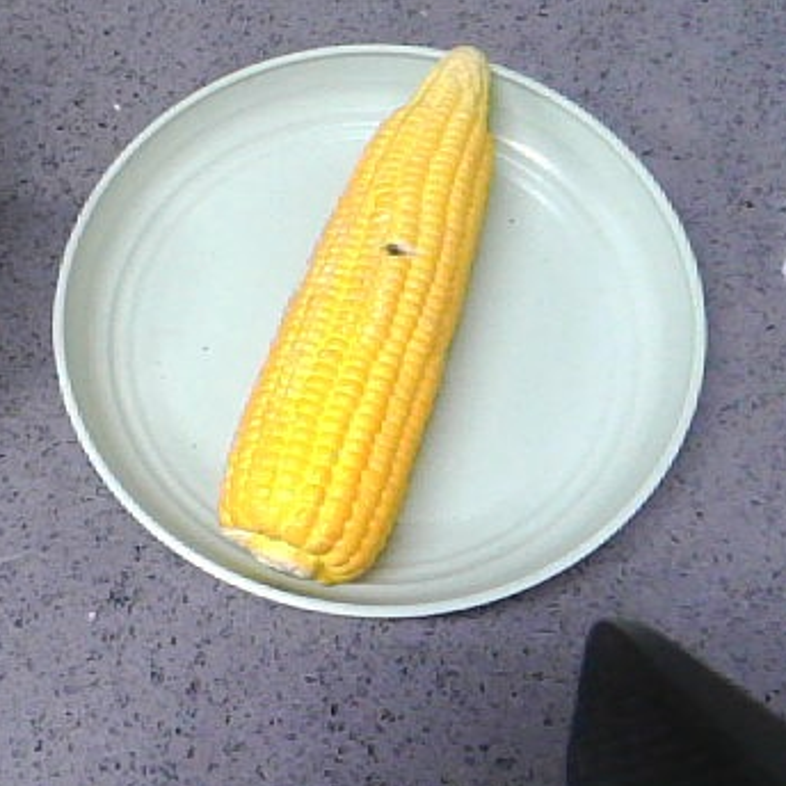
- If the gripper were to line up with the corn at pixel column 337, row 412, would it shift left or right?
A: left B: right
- B
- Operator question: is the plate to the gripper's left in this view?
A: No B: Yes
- A
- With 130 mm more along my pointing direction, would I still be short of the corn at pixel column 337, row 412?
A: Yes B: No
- A
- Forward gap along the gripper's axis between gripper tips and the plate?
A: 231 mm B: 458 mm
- A
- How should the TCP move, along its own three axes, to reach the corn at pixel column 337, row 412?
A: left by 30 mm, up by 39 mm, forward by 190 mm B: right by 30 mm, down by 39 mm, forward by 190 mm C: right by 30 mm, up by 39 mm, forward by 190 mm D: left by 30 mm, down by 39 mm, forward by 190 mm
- B
